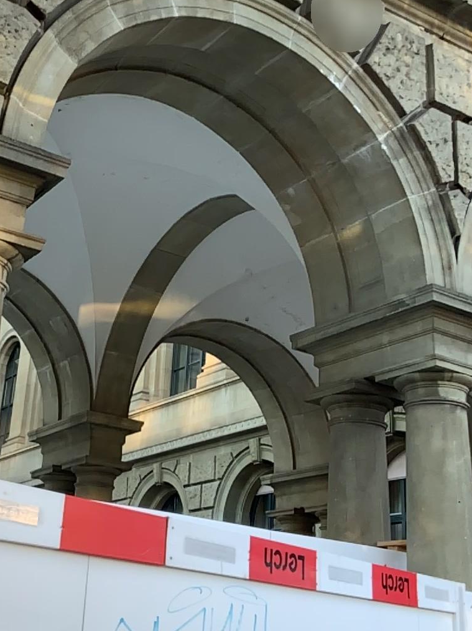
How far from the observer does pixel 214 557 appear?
3419 millimetres

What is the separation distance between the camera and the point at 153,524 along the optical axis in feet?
10.2

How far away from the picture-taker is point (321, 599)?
13.2 ft

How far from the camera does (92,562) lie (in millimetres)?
2916

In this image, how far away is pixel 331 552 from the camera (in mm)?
4110
